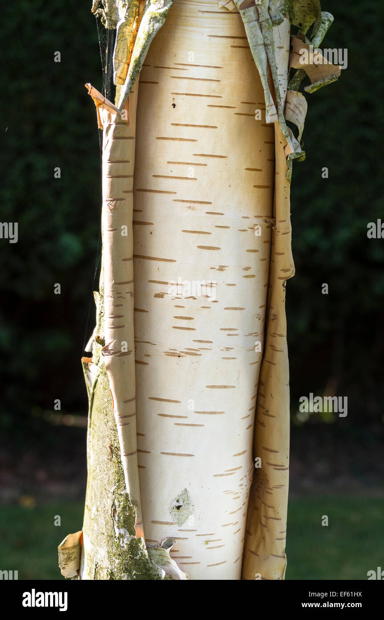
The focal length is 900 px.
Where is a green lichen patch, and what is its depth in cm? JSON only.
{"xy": [182, 507], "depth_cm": 82.9}
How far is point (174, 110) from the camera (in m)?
0.800
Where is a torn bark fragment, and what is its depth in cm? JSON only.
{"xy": [121, 279], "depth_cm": 80.2}
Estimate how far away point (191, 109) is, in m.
0.798
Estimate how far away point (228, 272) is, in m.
0.819
